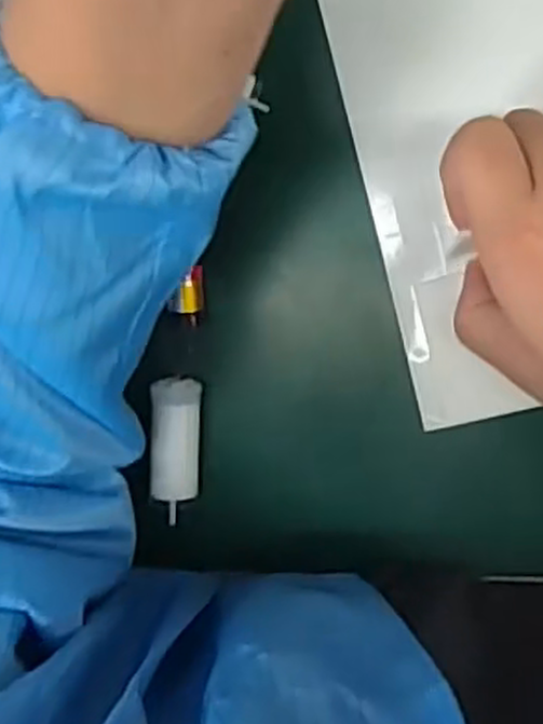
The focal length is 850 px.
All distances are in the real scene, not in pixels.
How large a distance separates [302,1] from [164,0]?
0.463 feet

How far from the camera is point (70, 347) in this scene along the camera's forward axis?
0.881 ft

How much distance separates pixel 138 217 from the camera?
9.92 inches

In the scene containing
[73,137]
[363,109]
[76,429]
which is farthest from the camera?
[363,109]

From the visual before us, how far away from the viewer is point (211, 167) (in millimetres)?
239

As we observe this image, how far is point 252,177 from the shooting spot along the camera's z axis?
351 millimetres

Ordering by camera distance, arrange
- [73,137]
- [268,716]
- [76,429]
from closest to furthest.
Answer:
[73,137]
[268,716]
[76,429]

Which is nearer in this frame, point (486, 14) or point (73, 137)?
point (73, 137)

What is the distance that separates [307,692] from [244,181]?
194mm

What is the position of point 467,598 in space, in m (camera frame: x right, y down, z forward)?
(0.077, 0.090, 0.338)

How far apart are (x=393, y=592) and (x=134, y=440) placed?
11.4 centimetres

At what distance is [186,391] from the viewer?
36.4 cm

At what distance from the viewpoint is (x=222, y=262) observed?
360 millimetres

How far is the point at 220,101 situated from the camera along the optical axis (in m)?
0.236

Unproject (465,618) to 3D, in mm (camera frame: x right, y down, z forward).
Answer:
(71, 92, 317)

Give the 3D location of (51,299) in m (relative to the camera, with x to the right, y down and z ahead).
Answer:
(-0.063, -0.019, 0.254)

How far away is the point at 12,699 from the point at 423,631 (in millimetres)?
133

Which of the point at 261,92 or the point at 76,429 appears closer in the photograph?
the point at 76,429

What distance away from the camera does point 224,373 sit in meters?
0.369

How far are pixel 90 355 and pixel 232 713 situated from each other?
11.3cm

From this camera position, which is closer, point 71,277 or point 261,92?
point 71,277

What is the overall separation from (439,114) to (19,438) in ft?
0.635

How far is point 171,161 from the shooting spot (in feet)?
0.764
